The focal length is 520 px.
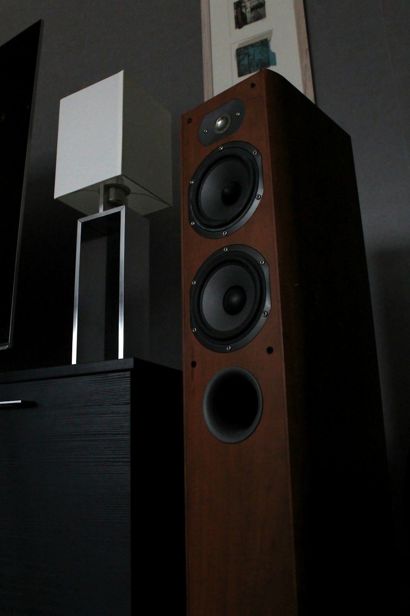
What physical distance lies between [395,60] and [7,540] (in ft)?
4.15

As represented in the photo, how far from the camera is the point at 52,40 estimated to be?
6.07 feet

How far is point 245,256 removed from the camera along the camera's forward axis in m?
0.72

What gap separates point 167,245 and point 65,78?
793mm

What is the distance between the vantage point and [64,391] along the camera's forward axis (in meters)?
0.86

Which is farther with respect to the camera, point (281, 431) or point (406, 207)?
point (406, 207)

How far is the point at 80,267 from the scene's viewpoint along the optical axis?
1082 millimetres

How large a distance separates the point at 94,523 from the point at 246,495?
10.6 inches

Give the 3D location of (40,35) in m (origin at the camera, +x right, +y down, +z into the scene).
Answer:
(-0.40, -0.66, 1.26)

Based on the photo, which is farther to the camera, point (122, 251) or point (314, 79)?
point (314, 79)

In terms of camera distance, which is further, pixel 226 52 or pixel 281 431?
pixel 226 52

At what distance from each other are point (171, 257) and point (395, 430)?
72 cm

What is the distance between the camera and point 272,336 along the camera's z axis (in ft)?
2.19

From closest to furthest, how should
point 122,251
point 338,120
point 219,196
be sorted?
point 219,196 → point 122,251 → point 338,120

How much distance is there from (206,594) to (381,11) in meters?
1.29

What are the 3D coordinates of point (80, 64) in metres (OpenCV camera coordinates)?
(-0.42, -0.82, 1.76)

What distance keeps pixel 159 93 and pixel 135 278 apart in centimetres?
75

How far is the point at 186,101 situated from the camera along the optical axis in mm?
1488

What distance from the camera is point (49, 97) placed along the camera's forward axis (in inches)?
71.0

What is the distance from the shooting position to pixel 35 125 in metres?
1.80

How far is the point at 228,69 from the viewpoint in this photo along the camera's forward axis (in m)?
1.42

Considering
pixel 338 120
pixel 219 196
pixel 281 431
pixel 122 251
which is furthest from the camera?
pixel 338 120

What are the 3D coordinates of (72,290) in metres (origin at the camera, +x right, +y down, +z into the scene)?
(-0.39, -0.05, 1.55)
